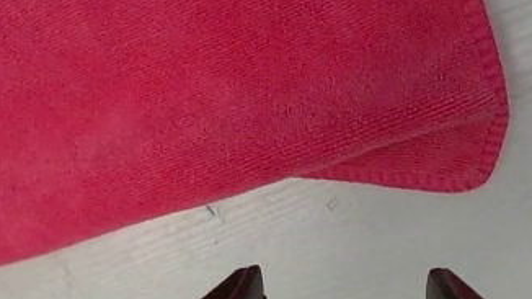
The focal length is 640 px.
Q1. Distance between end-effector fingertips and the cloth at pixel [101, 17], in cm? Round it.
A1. about 11 centimetres

